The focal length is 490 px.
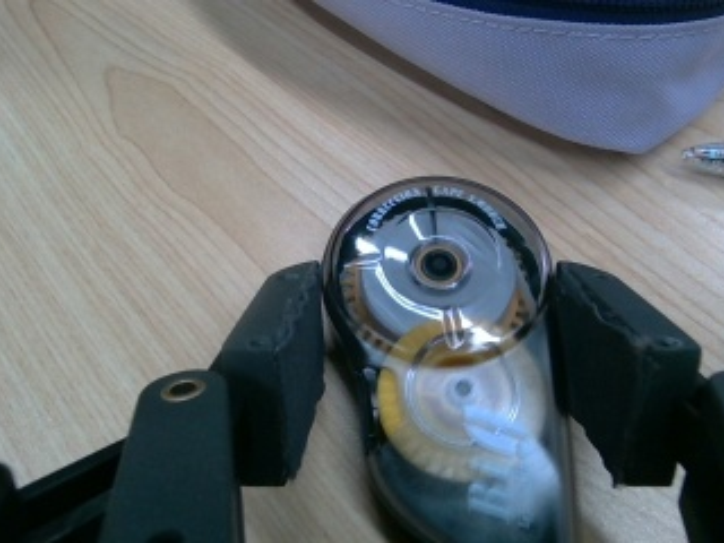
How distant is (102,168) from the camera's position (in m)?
0.15

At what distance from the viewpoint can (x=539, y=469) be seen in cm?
7.4

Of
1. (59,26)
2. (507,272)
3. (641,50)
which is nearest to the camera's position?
(507,272)

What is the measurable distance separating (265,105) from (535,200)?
0.285 feet

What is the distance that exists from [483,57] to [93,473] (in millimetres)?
117

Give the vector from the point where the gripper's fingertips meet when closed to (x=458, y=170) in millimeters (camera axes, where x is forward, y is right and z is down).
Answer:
(25, 10, -35)

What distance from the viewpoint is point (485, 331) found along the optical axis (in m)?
0.08

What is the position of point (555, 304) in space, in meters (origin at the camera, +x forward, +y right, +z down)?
(0.088, 0.035, 0.006)

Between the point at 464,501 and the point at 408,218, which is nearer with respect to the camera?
the point at 464,501

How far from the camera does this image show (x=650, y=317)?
70 mm

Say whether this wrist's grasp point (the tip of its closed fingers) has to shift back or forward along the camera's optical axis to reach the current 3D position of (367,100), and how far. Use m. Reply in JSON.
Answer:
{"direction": "forward", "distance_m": 0.042}

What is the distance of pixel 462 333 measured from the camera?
3.32 inches

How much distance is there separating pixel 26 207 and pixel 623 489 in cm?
16.0

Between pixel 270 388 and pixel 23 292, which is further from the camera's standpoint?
pixel 23 292

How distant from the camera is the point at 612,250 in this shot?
0.393 feet

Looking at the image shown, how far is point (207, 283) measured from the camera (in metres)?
0.12

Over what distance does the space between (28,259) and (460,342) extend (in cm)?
11.4

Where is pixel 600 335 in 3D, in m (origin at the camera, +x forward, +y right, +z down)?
(0.073, 0.037, 0.010)

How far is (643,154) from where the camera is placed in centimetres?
13.5

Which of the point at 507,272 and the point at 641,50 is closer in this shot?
the point at 507,272

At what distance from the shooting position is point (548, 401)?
0.08m

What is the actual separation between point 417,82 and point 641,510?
130 millimetres

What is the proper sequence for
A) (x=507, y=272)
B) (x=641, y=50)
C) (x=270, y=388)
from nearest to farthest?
(x=270, y=388) → (x=507, y=272) → (x=641, y=50)

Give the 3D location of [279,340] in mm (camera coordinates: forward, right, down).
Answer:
(70, -11, 10)

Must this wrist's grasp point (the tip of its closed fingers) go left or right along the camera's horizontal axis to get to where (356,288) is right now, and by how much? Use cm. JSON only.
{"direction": "left", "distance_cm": 1.8}

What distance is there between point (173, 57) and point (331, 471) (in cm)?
14.4

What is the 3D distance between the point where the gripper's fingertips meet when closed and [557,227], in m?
0.04
